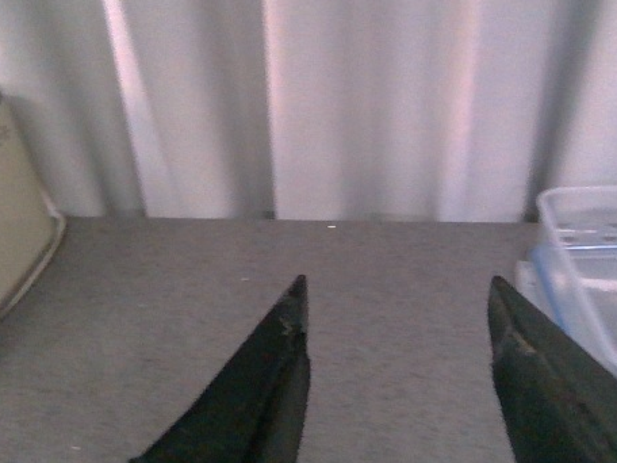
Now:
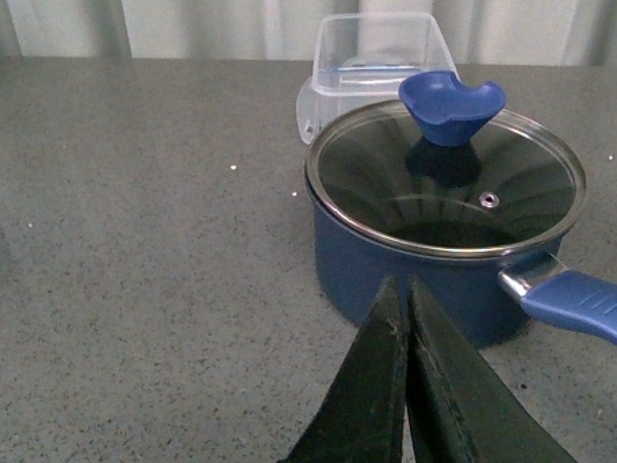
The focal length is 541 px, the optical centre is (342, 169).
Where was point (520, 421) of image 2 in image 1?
on the gripper
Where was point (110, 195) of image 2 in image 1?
out of view
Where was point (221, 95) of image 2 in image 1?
[412, 295]
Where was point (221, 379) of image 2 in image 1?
out of view
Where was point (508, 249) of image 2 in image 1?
out of view
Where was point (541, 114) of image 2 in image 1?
out of view
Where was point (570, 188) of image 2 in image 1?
out of view
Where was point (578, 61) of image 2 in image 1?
out of view
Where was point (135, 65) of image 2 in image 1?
[286, 236]
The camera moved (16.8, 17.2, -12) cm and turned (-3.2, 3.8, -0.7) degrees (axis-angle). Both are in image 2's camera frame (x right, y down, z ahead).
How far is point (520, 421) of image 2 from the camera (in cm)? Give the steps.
Match in image 1: it moves with the camera, so can't triangulate
Depth ≈ 6.5 cm
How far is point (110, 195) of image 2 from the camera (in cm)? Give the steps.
Match in image 1: out of view, so can't triangulate
Depth ≈ 45.4 cm
